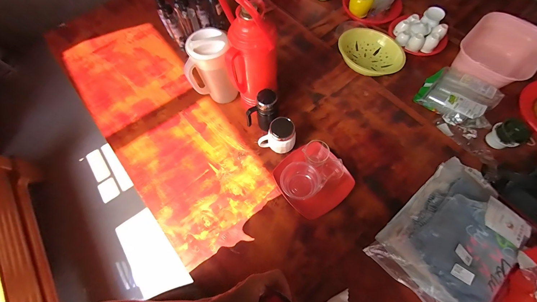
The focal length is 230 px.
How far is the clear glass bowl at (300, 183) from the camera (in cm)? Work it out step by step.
Endpoints: (279, 180), (321, 180)
Physical span ~ 12.5 cm
Span in the image = 321 - 279 = 42 px
Depth = focal length * physical span / span in the image = 230 * 12.5 / 42 = 68.5 cm
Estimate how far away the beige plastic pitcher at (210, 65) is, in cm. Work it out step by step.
Endpoints: (204, 28), (218, 103)
Physical span ~ 25.4 cm
Span in the image = sqrt((218 - 204)**2 + (103 - 28)**2) = 76 px
Depth = focal length * physical span / span in the image = 230 * 25.4 / 76 = 76.9 cm
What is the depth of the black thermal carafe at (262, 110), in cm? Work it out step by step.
Endpoints: (271, 89), (248, 126)
Physical span ~ 13.9 cm
Span in the image = sqrt((271 - 248)**2 + (126 - 89)**2) = 44 px
Depth = focal length * physical span / span in the image = 230 * 13.9 / 44 = 72.7 cm
